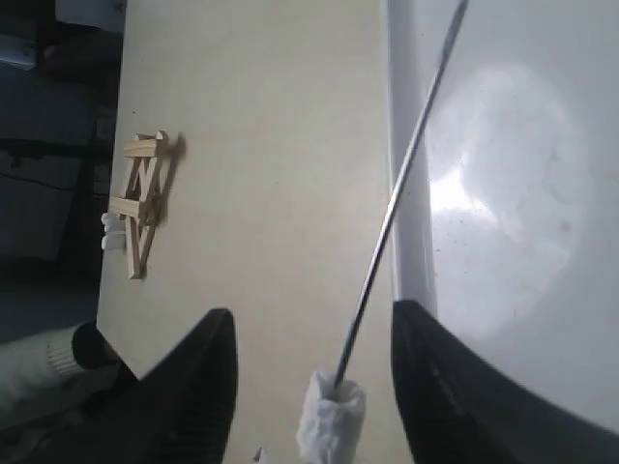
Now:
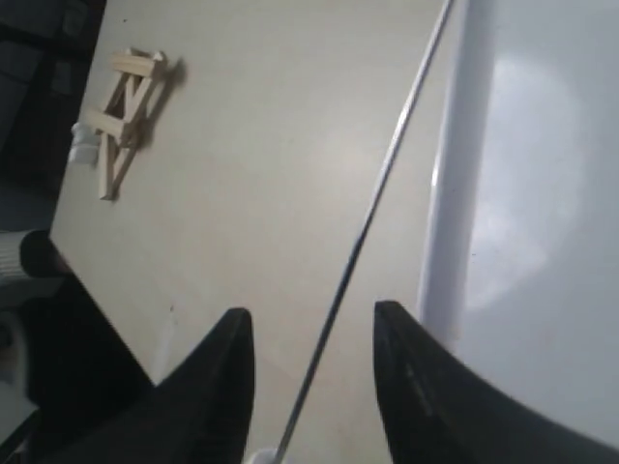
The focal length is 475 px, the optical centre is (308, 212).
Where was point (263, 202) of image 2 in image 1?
[264, 248]
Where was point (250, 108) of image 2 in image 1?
[242, 163]
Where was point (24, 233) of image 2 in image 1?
[75, 328]
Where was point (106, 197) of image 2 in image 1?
[135, 276]
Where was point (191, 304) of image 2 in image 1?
hidden
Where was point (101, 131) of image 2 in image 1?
[124, 216]
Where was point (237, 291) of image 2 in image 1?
[254, 340]
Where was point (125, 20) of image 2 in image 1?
[134, 113]
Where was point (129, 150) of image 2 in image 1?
[149, 227]
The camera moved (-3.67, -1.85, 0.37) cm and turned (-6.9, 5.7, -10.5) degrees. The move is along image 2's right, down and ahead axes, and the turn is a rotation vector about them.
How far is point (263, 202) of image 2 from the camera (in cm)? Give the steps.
Same point in image 1: (264, 248)
Lens distortion: small
Without the rotation = (264, 248) rotated by (6.9, -5.7, 10.5) degrees = (215, 178)
Disparity in x = 215 - 263 = -48 px
Pixels from centre = 215 - 308 = -93 px
Depth = (focal length · move right - pixels from centre · move ahead) / disparity = (475 · (-3.67) - (-93) · 0.37) / (-48) = (-1743.25 - (-34.41)) / (-48) = -1708.84 / (-48) = 35.6 cm
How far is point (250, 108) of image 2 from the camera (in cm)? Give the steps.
Same point in image 1: (242, 163)
Lens distortion: small
Without the rotation = (242, 163) rotated by (6.9, -5.7, 10.5) degrees = (207, 87)
Disparity in x = 207 - 250 = -43 px
Pixels from centre = 207 - 308 = -101 px
Depth = (focal length · move right - pixels from centre · move ahead) / disparity = (475 · (-3.67) - (-101) · 0.37) / (-43) = (-1743.25 - (-37.37)) / (-43) = -1705.88 / (-43) = 39.7 cm
